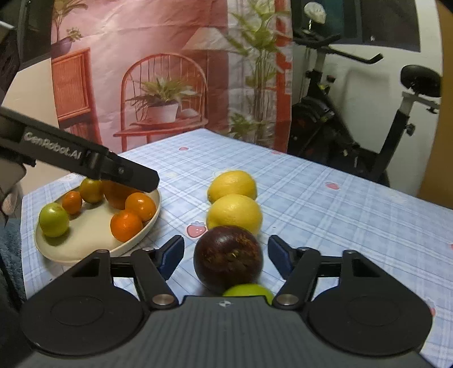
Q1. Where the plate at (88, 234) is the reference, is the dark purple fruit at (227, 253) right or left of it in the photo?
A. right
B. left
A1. A.

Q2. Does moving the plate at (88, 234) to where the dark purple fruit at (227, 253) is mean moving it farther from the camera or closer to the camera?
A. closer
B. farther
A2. A.

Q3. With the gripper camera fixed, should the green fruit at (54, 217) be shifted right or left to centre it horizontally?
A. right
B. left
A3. A.

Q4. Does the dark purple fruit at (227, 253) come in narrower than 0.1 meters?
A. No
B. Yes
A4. B.

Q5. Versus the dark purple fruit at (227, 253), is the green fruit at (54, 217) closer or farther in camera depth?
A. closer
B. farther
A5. B.

